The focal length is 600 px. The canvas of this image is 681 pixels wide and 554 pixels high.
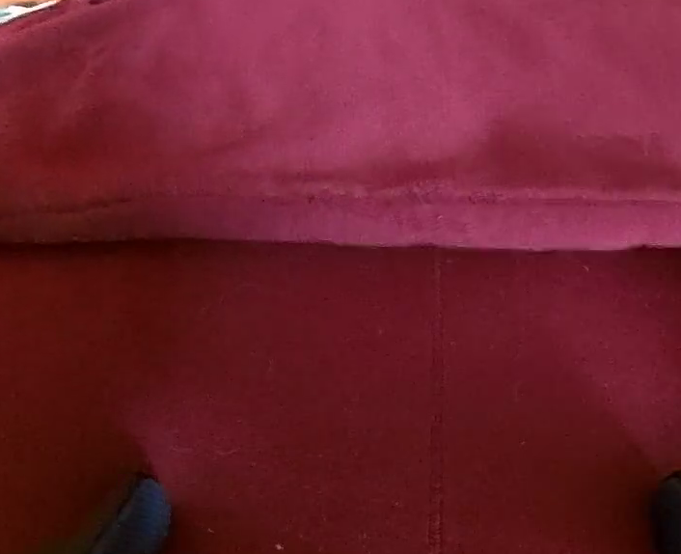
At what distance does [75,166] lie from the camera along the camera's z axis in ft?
0.51

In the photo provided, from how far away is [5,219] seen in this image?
5.96 inches

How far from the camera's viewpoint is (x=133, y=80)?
0.17 metres

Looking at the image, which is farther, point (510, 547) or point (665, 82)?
point (665, 82)

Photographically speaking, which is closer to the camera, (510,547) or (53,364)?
(510,547)

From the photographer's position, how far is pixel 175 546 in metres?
0.09

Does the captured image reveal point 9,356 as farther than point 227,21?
No

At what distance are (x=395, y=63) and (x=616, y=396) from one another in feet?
0.35

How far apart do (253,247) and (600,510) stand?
9.5 cm

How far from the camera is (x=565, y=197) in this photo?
12.4cm

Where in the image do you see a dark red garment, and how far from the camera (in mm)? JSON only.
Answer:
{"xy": [431, 346], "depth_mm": 117}

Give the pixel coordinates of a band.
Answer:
(393, 116)

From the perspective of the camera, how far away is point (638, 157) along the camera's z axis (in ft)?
0.43

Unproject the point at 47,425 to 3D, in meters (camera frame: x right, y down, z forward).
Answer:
(-0.063, 0.030, 0.114)

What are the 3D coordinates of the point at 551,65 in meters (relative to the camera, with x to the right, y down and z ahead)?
(0.058, -0.061, 0.155)

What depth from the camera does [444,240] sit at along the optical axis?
0.13m

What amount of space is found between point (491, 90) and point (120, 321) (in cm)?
11.0

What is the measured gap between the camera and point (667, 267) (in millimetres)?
124

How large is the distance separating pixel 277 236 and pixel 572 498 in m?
0.09
